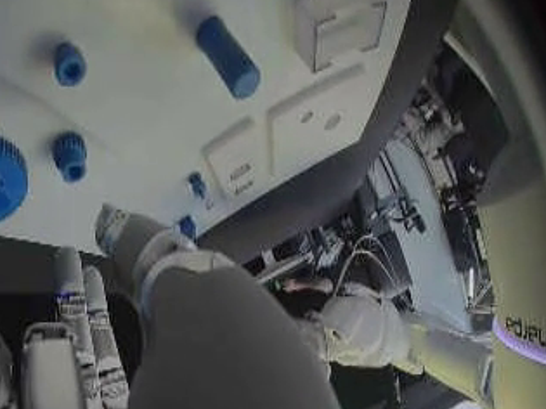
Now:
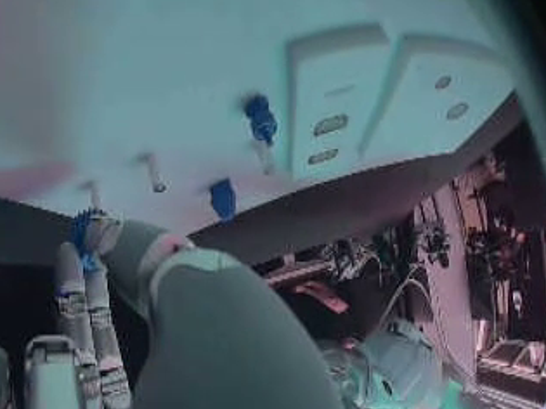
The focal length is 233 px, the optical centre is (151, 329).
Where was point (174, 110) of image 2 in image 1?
[151, 192]
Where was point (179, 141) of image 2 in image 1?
[155, 204]
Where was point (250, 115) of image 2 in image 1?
[192, 182]
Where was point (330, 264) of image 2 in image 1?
[308, 256]
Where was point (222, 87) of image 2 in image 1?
[173, 176]
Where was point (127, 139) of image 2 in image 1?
[129, 210]
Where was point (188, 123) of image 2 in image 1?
[159, 196]
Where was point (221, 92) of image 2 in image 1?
[173, 178]
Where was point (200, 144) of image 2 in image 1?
[167, 203]
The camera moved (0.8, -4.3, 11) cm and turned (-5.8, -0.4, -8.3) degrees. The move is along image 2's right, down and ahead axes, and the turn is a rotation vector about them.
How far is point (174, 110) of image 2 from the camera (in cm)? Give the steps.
In image 1: (151, 192)
Lens distortion: too large to triangulate
Depth ≈ 9.7 cm
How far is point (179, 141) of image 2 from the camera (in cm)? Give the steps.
In image 1: (155, 204)
Lens distortion: too large to triangulate
Depth ≈ 12.1 cm
